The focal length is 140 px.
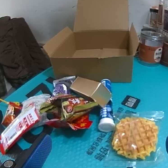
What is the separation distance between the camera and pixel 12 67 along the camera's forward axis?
2.678 feet

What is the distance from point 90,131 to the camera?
0.895ft

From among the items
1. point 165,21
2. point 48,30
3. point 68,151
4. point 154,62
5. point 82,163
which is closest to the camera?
point 82,163

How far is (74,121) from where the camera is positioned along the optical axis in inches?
10.06

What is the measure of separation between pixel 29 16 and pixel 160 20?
1055 millimetres

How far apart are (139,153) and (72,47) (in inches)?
18.58

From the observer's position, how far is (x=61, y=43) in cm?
45.9

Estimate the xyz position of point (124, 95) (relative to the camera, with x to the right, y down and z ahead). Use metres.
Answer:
(0.102, 0.029, 0.341)

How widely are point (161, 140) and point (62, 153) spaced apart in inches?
7.66

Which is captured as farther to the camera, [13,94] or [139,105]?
[13,94]

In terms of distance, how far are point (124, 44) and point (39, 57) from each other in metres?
0.659

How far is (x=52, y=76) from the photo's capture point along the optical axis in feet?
1.515

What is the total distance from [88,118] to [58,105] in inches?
2.69

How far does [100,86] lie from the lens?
266 mm

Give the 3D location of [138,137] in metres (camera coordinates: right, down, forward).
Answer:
(0.094, 0.094, 0.216)

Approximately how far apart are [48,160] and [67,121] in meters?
0.094

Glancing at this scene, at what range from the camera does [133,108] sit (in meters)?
0.302

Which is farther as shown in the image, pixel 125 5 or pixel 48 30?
pixel 48 30

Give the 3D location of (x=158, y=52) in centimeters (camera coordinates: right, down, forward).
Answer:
(23.8, -10.7, 39.7)

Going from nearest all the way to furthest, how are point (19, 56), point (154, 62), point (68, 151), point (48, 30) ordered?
point (68, 151) < point (154, 62) < point (19, 56) < point (48, 30)

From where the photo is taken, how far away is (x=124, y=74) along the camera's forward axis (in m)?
0.364

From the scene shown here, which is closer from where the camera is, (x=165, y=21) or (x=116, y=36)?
(x=165, y=21)

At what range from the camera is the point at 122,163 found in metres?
0.200
